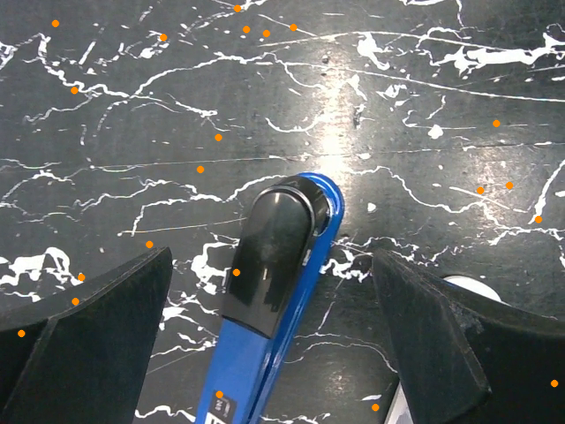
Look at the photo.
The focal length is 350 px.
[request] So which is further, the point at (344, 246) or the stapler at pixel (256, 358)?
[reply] the point at (344, 246)
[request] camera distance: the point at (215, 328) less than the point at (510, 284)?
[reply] nope
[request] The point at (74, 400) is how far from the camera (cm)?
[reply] roughly 8.0 cm
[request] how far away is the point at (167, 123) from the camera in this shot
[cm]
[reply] roughly 20.9 cm
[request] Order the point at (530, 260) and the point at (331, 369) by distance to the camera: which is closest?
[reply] the point at (530, 260)
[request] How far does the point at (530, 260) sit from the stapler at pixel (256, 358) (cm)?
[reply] roughly 13.7 cm
